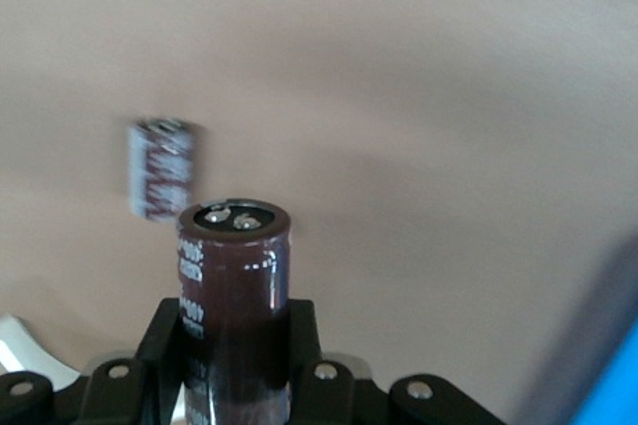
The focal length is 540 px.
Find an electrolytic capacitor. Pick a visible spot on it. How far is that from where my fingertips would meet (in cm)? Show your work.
Where the fingertips would meet: at (235, 348), depth ≈ 16.4 cm
Electrolytic capacitor: at (233, 316), depth ≈ 13.4 cm
Forward = object depth − fingertip depth = 13.4 − 16.4 = -3.0 cm
Right of the fingertips ≈ 0.1 cm
Down from the fingertips ≈ -2.0 cm
Straight-line distance = √(forward² + right² + down²) = √((-3.0)² + 0.1² + (-2.0)²) = 3.6 cm
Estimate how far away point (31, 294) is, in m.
0.316
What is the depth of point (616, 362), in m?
0.309
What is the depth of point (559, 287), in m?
0.317
